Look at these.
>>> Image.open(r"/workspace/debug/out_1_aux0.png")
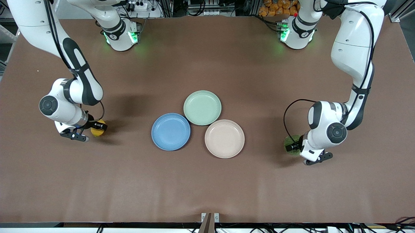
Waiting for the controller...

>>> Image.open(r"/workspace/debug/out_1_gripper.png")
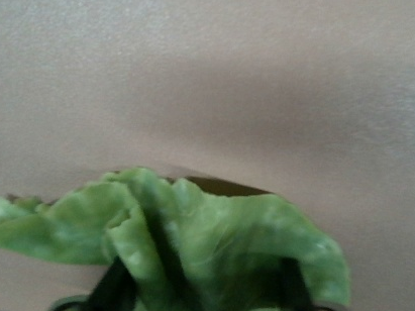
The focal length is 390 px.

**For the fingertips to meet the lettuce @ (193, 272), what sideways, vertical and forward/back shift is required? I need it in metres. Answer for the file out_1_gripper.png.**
Left 0.002 metres; up 0.021 metres; back 0.031 metres.

